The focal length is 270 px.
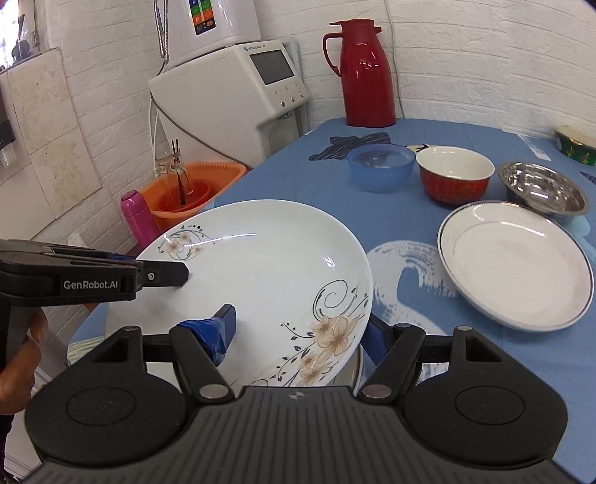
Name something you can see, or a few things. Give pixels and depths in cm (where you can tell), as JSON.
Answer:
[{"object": "large floral plate", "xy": [261, 276], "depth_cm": 17.5}, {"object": "silver-rimmed plate", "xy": [516, 264], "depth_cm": 21.7}, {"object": "blue bowl", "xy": [380, 166]}, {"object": "desk", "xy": [391, 223], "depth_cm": 31.7}]

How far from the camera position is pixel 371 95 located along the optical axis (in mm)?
613

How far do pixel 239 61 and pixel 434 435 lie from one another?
0.737m

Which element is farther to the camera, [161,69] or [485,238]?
[161,69]

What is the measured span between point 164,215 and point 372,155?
0.489 metres

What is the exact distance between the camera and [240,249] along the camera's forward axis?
0.628ft

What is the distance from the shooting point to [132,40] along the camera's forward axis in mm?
664

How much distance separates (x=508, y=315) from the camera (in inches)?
7.07

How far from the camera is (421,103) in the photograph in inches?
25.87

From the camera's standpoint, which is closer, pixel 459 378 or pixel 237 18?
pixel 459 378

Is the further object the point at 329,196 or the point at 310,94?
the point at 310,94

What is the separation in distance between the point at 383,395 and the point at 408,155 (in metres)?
0.390

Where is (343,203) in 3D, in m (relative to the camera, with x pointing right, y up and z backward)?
(0.061, 0.053, -0.371)

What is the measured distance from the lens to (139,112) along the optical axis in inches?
31.70

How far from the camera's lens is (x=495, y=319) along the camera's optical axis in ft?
0.537

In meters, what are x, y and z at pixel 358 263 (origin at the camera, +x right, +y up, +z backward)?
(0.032, -0.011, -0.145)

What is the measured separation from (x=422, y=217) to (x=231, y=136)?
606mm

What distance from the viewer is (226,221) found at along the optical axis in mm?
198
